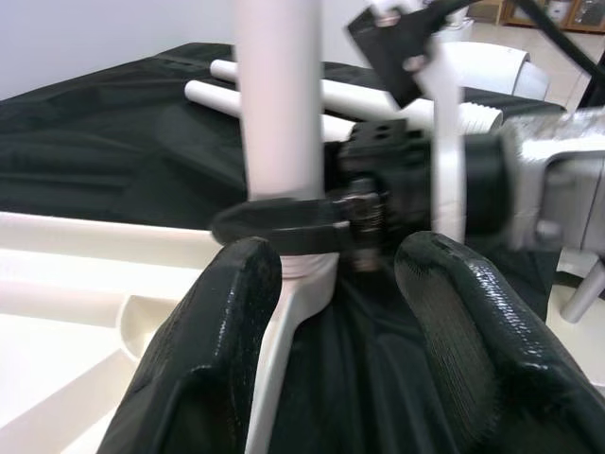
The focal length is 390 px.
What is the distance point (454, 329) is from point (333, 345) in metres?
0.13

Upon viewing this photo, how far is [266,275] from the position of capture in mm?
88

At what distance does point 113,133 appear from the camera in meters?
0.37

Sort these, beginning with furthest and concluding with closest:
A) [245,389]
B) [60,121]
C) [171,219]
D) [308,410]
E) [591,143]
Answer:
1. [60,121]
2. [171,219]
3. [308,410]
4. [591,143]
5. [245,389]

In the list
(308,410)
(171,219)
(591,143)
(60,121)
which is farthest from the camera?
(60,121)

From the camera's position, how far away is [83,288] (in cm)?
19.4

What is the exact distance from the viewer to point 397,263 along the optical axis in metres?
0.10

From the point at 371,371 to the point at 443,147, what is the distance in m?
0.11

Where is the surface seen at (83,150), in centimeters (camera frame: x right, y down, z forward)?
(-20.7, -7.6, 34.3)

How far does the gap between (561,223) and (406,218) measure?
0.190 feet

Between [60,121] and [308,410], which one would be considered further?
[60,121]

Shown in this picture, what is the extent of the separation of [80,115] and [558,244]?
17.81 inches

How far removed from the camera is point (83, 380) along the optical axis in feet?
0.54

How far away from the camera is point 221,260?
0.262ft

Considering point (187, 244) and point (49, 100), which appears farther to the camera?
point (49, 100)

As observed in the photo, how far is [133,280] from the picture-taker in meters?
0.20

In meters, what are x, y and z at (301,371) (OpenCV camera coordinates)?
(-0.002, 0.068, 0.183)

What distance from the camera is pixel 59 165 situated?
0.32 m

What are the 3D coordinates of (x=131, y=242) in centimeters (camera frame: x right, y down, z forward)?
(-9.5, 0.6, 20.3)

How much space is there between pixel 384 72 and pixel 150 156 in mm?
249

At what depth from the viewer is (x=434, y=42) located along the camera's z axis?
136 millimetres

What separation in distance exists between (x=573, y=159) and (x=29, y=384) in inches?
9.45

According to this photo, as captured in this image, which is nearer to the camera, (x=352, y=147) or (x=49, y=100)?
(x=352, y=147)
